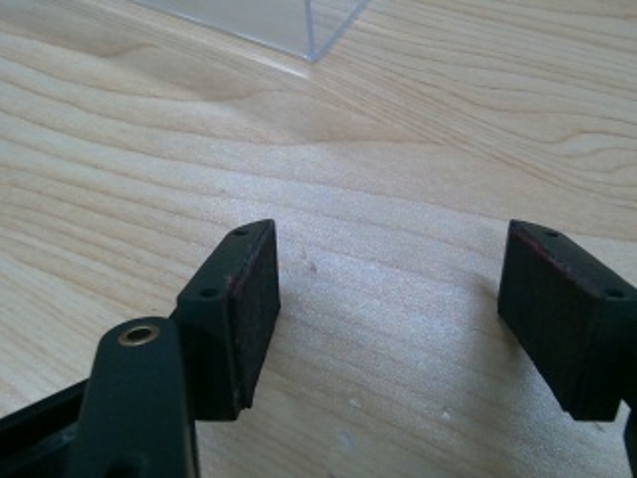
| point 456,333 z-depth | 4in. |
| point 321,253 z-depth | 5in. |
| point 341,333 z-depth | 4in. |
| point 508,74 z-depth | 6in. |
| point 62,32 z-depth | 7in. |
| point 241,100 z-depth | 6in. |
